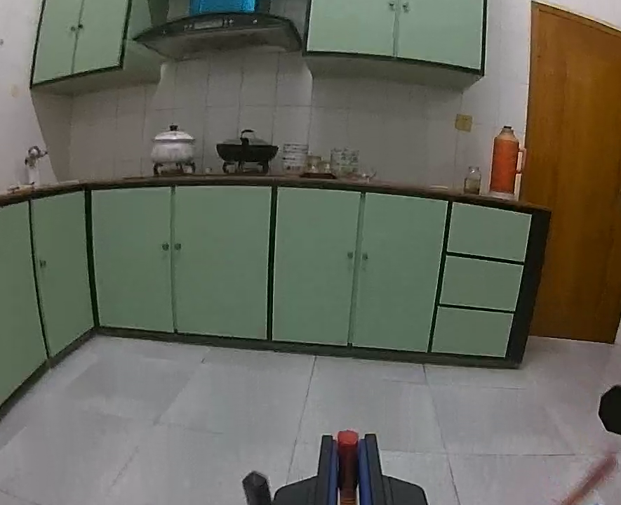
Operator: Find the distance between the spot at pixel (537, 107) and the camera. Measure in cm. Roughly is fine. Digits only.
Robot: 211
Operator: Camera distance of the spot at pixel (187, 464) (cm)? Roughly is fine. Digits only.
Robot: 113
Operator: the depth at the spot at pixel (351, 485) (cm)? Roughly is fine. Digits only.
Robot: 10
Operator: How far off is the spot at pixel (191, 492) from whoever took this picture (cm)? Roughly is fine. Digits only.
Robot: 101
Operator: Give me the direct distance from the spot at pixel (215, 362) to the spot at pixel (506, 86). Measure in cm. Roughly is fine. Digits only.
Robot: 208
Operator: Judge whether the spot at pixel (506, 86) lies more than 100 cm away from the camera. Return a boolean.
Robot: true
